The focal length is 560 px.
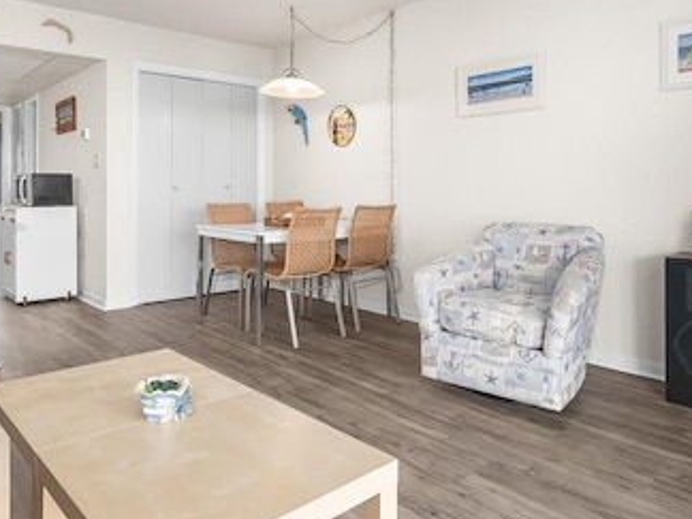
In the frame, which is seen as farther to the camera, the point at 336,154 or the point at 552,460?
the point at 336,154

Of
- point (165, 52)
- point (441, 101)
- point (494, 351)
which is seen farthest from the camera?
point (165, 52)

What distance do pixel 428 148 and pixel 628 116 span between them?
4.80ft

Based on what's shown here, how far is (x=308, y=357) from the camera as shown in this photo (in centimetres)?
350

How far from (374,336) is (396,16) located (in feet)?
8.21

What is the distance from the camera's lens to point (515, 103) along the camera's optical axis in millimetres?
3566

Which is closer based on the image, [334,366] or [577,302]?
[577,302]

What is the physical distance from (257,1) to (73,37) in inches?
61.2

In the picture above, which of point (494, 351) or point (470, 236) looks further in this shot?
point (470, 236)

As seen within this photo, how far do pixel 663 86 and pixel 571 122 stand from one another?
0.53 meters

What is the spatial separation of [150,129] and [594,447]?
423 cm

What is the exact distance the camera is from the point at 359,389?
2987 mm

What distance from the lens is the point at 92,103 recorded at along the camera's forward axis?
16.1ft

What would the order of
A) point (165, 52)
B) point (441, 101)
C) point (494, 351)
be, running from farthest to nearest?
1. point (165, 52)
2. point (441, 101)
3. point (494, 351)

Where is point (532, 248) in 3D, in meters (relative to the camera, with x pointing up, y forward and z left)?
(0.08, 3.22, -1.07)

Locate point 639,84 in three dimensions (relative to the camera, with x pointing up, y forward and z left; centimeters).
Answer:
(98, 301, -163)

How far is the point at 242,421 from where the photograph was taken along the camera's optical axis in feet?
4.91

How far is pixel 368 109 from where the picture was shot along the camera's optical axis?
4.61 metres

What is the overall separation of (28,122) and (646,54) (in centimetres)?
690

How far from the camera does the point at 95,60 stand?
15.1 ft

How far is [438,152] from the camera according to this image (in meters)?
4.10

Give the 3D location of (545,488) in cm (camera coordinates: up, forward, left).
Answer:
(-78, 206, -69)

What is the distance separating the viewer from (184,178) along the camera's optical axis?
5.22 metres
